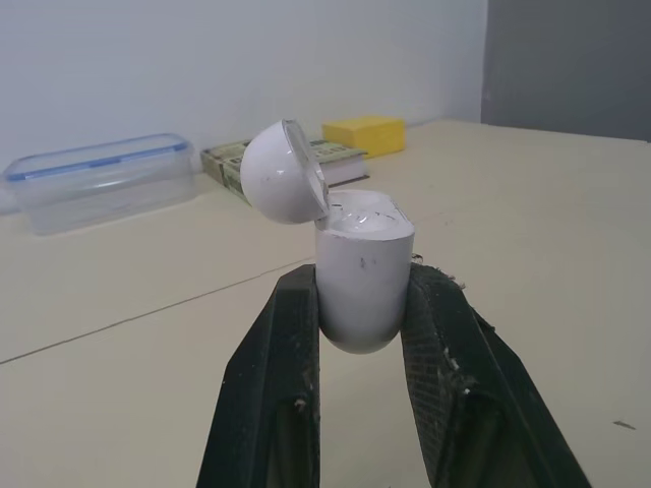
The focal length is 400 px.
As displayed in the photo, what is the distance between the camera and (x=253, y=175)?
0.07 metres

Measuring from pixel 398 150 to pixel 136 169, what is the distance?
38.4 centimetres

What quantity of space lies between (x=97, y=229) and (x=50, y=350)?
234mm

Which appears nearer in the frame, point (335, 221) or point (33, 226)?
point (335, 221)

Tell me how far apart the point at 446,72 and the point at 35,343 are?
2.705ft

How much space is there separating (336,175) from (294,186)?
44.5 centimetres

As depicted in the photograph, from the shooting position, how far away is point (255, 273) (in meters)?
0.32

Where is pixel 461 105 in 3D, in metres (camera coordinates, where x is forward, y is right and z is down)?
(0.865, 0.293, -0.301)

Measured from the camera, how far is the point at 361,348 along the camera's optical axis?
8.5cm

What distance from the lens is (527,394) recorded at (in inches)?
2.40

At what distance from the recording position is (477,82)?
34.03 inches

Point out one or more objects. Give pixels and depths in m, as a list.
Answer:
- earbud case [362, 264]: 0.076 m

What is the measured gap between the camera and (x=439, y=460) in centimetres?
6.6

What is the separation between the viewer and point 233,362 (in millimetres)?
66

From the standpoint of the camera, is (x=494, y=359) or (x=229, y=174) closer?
(x=494, y=359)

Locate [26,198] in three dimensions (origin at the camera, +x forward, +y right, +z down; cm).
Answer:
(42.0, -31.7, -4.8)

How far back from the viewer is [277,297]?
7.6 cm

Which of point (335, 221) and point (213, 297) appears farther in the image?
point (213, 297)
